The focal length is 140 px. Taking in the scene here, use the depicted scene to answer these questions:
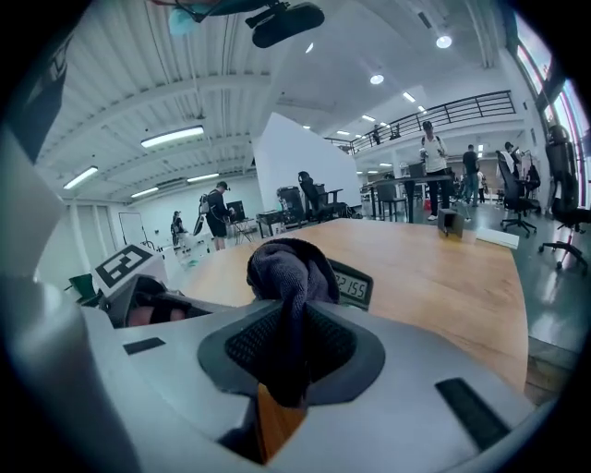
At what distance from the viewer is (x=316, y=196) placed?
2231 mm

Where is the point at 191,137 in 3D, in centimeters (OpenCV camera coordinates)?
(-233.2, -216.3, 231.6)

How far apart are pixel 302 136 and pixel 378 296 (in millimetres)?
4503

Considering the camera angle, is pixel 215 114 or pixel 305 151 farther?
pixel 305 151

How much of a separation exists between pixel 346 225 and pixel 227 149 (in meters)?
4.248

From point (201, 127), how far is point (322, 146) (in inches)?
137.80

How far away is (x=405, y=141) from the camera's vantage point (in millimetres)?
3762

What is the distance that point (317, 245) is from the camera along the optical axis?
0.582 m

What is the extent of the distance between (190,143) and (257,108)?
1876mm

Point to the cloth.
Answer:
(288, 273)

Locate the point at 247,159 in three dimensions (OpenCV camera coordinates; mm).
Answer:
(-1576, -2406, 4072)

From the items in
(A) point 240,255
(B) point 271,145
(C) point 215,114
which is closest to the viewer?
(A) point 240,255

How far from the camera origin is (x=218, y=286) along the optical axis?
358 millimetres

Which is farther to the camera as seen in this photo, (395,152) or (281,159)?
(395,152)

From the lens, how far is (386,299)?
0.215 meters

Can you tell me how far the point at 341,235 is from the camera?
662mm

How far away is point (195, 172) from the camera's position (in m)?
3.992

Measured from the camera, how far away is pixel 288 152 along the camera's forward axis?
3.352 meters
